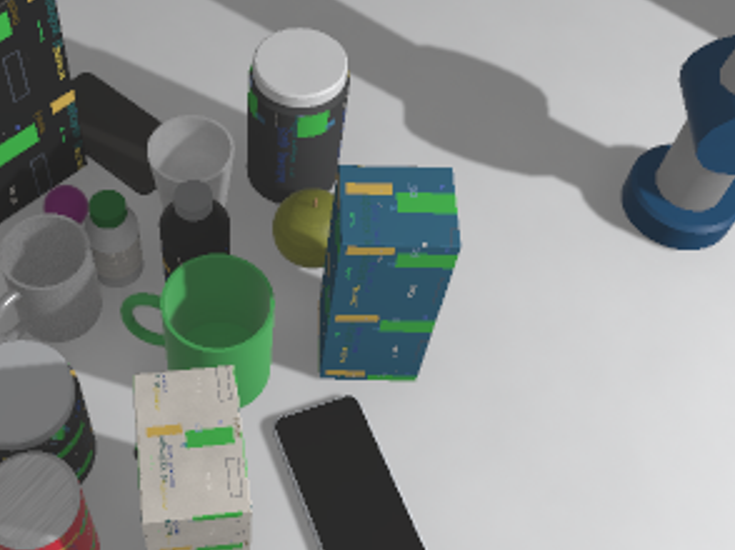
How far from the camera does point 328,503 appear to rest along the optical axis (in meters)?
0.780

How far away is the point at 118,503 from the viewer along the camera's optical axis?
2.519ft

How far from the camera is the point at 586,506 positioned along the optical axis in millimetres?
813

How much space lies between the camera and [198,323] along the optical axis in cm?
84.8

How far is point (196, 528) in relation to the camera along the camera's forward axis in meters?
0.599

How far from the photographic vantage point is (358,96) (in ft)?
3.316

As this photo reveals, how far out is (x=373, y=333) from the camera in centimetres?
78.0

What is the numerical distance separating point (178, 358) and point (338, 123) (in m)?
0.244

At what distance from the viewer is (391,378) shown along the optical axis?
84.6cm

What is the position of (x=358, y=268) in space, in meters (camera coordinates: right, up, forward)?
(-0.007, 0.004, 0.701)

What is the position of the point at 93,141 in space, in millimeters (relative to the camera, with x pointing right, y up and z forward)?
(-255, 125, 937)

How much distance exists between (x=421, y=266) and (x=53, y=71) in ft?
1.144

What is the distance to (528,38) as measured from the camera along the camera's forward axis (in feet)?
3.526

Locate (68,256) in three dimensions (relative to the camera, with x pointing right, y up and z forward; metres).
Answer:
(-0.252, 0.016, 0.845)
